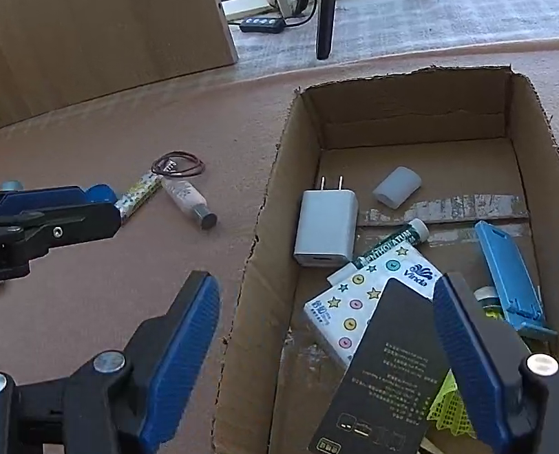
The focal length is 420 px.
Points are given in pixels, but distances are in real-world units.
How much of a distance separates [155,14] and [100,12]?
0.085 meters

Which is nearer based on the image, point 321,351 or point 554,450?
point 554,450

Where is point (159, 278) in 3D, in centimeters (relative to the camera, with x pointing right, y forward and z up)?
(-9.5, 32.5, -4.2)

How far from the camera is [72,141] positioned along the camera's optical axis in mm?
509

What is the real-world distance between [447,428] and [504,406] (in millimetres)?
143

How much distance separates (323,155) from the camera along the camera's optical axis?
1.110 ft

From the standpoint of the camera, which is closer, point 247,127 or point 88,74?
point 247,127

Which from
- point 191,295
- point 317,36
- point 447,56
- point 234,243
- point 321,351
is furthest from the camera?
point 317,36

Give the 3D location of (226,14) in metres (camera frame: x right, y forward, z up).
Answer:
(-0.084, 0.565, 0.309)

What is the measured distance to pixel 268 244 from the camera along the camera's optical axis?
0.247 metres

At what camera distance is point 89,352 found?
0.302m

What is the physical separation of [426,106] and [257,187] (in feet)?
0.493

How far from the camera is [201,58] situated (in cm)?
49.4

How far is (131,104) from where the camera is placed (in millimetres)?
513

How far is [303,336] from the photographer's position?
256 millimetres

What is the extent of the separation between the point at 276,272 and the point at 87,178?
0.296 meters

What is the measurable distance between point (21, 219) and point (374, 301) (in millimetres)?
178

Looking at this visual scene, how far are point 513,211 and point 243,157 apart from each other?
0.231m

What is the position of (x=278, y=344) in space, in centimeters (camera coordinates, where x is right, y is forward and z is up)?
(-0.2, 24.6, -7.0)

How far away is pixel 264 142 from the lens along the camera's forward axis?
381 mm

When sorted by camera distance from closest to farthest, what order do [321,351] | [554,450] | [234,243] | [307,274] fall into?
[554,450], [321,351], [307,274], [234,243]

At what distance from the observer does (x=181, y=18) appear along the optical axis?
0.458 meters

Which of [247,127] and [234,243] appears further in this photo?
[247,127]
